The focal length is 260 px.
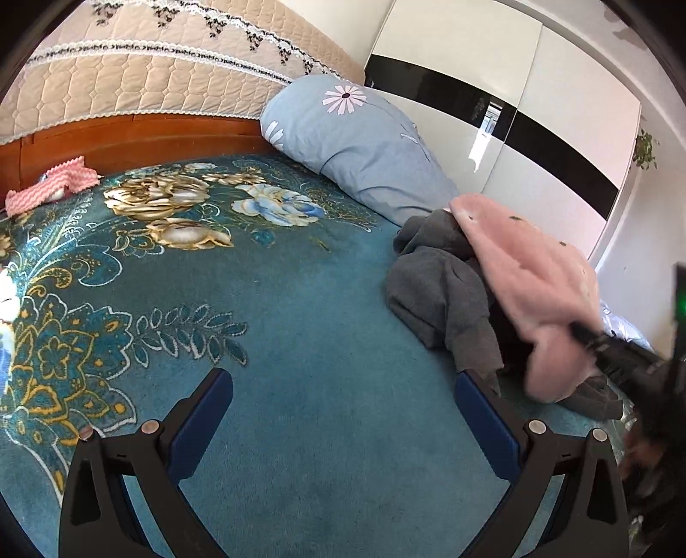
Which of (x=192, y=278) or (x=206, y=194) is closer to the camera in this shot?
(x=192, y=278)

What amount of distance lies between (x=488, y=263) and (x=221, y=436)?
27.1 centimetres

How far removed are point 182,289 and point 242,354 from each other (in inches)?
3.61

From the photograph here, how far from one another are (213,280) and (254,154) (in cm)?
69.0

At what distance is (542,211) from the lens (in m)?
1.33

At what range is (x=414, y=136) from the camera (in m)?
0.69

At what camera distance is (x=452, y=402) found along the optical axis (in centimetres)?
20.5

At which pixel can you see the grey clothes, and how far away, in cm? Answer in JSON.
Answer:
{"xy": [442, 288], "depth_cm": 25.4}

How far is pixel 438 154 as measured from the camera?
1.46 meters

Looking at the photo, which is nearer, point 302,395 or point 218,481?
point 218,481

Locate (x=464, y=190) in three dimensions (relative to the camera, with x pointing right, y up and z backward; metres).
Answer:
(0.814, 0.686, -1.511)

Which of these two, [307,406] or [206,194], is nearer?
[307,406]

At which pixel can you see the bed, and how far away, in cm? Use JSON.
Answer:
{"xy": [300, 386], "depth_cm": 17.5}

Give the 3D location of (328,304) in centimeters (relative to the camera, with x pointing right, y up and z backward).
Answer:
(-1.3, -1.0, -26.5)

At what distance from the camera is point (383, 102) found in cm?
68.4

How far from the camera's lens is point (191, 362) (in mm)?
156

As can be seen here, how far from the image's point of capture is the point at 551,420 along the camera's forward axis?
0.21 m

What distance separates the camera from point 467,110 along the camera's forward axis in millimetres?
1241

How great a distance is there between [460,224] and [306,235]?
0.22 m
